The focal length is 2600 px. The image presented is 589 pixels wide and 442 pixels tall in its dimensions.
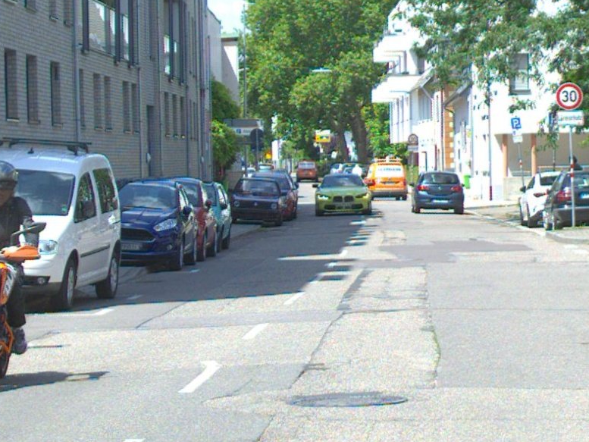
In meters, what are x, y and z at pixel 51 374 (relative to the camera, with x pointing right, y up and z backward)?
(-1.92, -1.21, -20.66)

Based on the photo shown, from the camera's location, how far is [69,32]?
51.4 m

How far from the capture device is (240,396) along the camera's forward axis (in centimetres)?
1754

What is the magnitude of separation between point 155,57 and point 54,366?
44.9 metres

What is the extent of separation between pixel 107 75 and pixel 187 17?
17.1 meters

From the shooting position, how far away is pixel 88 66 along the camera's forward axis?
53759mm

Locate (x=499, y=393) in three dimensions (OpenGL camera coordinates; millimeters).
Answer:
(1392, -1158, -17546)

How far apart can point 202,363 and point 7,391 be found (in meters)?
2.40

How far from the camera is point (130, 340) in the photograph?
24919mm

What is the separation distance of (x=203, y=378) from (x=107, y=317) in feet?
32.1

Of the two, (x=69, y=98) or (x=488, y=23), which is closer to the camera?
(x=69, y=98)

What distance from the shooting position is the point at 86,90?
53.6 m

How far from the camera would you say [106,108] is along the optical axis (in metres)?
57.1

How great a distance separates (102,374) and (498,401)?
4.53m

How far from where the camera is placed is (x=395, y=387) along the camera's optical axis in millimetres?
17953

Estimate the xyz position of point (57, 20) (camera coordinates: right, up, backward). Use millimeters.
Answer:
(-4507, 3781, -49523)

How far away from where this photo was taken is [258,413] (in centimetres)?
1635

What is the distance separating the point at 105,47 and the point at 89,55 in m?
1.86

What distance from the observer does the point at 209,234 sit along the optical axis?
43.1m
